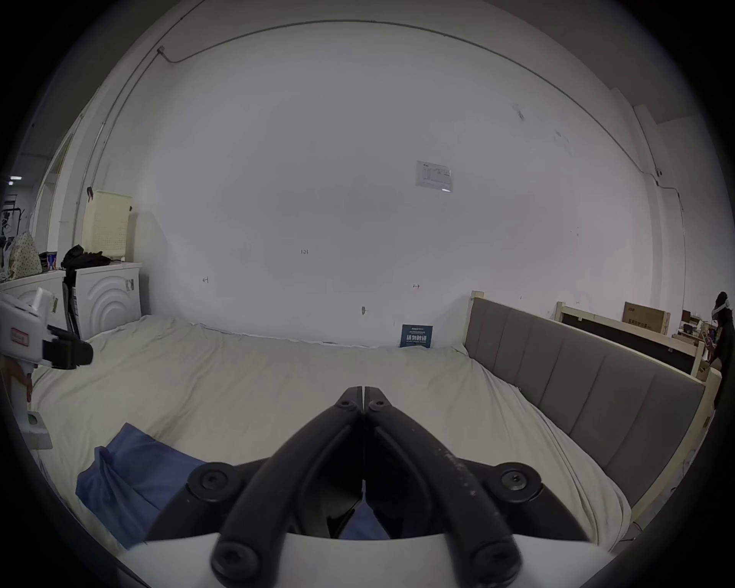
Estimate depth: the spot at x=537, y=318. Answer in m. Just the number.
0.599
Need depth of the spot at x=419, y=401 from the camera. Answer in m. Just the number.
0.618
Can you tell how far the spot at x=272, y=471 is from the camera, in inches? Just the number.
1.8
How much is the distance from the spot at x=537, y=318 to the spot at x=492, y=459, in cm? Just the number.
48.6
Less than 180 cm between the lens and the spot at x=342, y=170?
Yes.
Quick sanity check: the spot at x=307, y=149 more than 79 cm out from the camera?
Yes.
